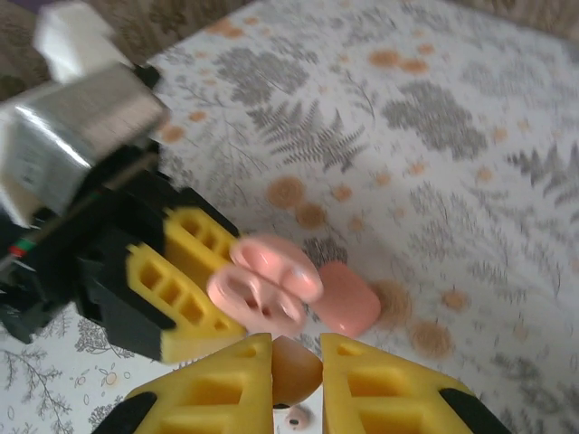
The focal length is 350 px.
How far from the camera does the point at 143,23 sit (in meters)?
0.573

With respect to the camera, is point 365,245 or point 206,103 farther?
point 206,103

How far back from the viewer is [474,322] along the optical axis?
266 mm

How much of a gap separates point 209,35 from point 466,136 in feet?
1.368

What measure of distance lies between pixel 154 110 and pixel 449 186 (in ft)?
0.959

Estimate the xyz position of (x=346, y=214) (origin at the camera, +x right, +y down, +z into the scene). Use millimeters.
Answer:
(52, -2, 335)

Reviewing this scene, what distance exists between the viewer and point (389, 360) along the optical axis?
0.244 ft

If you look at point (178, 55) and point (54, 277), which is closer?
point (54, 277)

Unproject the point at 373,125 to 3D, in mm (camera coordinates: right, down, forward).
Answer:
(90, -102, 393)

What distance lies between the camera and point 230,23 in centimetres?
56.8

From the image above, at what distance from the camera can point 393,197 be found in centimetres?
33.8

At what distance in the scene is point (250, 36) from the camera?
1.752ft

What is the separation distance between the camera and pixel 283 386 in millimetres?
83

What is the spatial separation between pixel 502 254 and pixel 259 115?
0.986 feet

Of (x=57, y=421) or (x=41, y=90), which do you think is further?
(x=57, y=421)

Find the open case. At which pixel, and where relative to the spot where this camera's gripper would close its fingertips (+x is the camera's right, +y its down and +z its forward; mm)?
[261, 291], offset (-16, -1, 70)

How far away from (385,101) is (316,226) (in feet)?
0.608

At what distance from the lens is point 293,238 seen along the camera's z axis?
330 mm
